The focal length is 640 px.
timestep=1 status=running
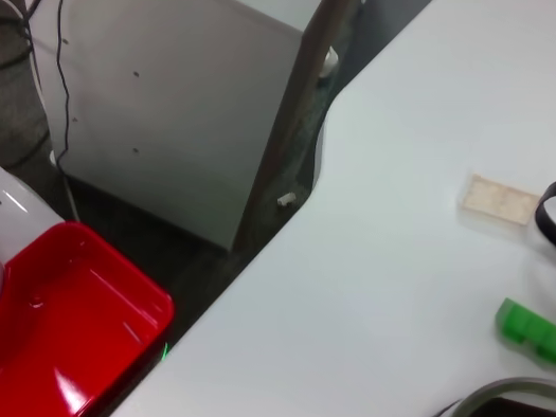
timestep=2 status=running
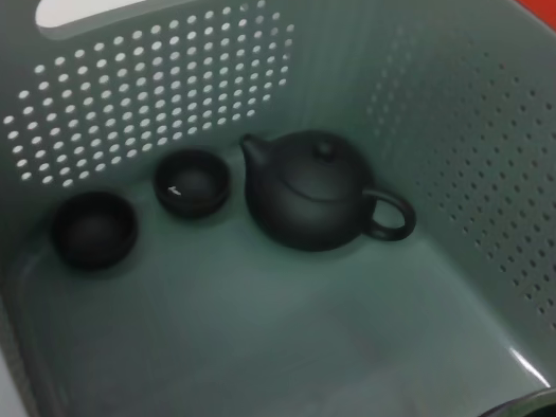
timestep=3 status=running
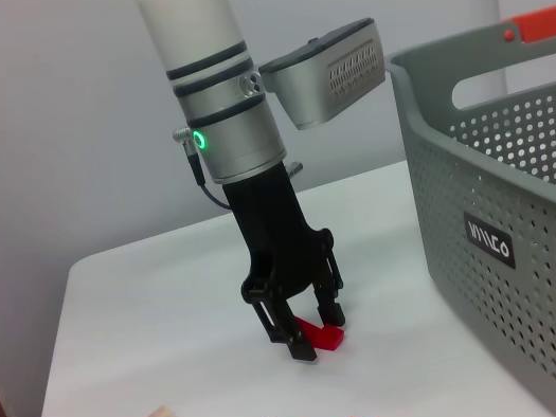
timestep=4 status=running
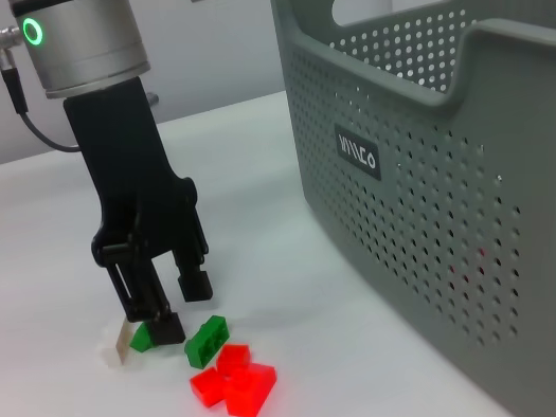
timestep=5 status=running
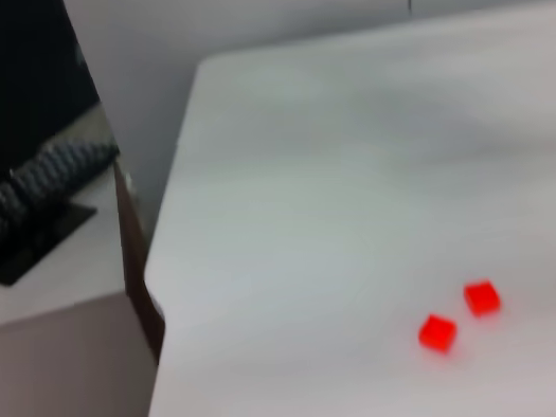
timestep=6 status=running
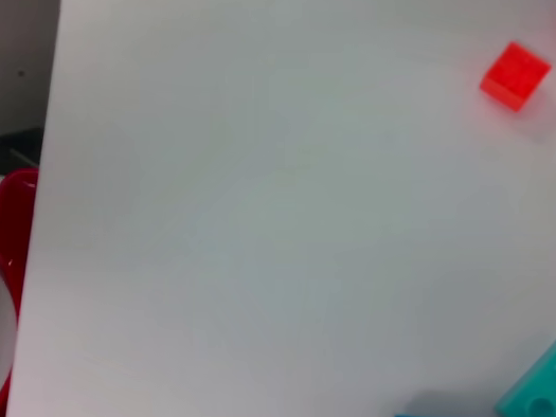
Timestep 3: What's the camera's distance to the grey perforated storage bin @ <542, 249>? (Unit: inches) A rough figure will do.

~13in

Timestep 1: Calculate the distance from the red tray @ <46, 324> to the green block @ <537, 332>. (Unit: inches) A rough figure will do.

~25in

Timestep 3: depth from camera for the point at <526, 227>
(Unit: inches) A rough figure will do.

~13in

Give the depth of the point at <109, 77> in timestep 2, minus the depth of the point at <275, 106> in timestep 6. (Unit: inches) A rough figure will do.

3in

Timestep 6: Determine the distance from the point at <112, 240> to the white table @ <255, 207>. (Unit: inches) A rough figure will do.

~2in

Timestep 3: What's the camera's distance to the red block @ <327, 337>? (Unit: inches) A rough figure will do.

~20in

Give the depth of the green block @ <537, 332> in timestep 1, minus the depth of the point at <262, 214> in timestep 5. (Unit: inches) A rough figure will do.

-9in

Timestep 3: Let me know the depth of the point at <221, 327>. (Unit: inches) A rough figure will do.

~22in

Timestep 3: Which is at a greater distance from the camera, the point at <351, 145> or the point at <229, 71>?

the point at <351, 145>

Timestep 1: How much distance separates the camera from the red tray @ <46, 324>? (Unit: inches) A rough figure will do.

~30in

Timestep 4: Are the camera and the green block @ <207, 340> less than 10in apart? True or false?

false

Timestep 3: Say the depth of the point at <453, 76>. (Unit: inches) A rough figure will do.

~20in

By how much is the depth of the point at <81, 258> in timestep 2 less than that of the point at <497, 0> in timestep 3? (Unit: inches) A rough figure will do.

18in

